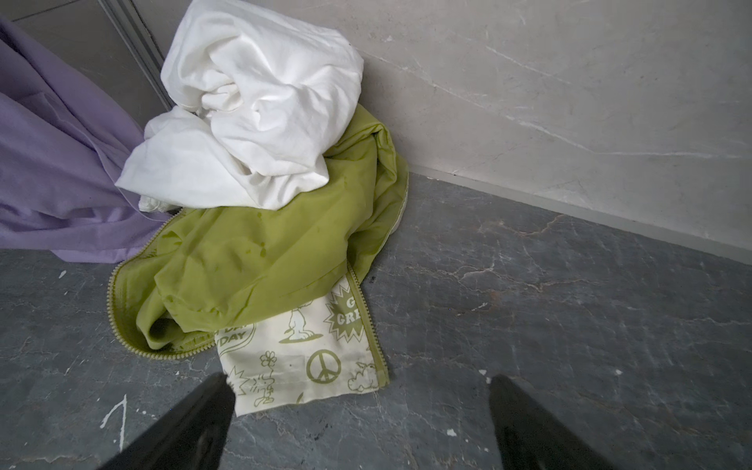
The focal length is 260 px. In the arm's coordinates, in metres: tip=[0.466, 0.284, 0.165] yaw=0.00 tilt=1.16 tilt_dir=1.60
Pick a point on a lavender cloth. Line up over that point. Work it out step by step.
Lavender cloth: pixel (69, 136)
Where the gripper would land: (371, 428)
Gap right in the picture ≈ -0.266 m
Gap up in the picture ≈ 0.202 m
Picture right, in the arm's axes = (cos(yaw), sin(yaw)) = (cos(0.00), sin(0.00)) = (1.000, 0.000)
Picture up, in the arm's axes = (-sin(yaw), cos(yaw)) = (0.000, 1.000)
Move = gap right * picture right + gap up * picture up = -0.266 * (1.000, 0.000) + 0.202 * (0.000, 1.000) = (-0.266, 0.202) m
Target = tip + move = (0.466, 0.284) + (-0.266, 0.202) = (0.200, 0.486) m
Length of the move = sqrt((-0.266)^2 + 0.202^2) = 0.334 m
Lined up before the move (within 0.02 m)? 0.334 >= 0.02, so no
